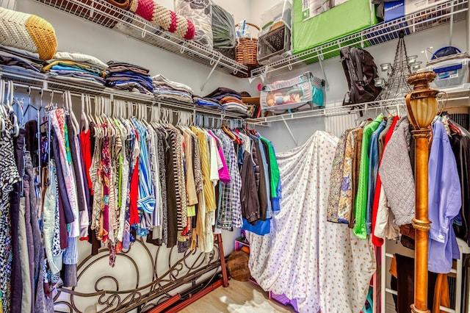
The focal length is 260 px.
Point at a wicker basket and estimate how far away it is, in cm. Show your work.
Pixel: (247, 49)
Edges: (246, 65), (249, 23)
Size in pixels = sqrt((249 - 246)^2 + (65 - 23)^2) = 42 px
Real size ≈ 38.0 cm
Depth = focal length * real size / size in pixels = 260 * 38.0 / 42 = 235.2 cm
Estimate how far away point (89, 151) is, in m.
1.34
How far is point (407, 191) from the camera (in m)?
1.19
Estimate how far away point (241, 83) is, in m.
2.83
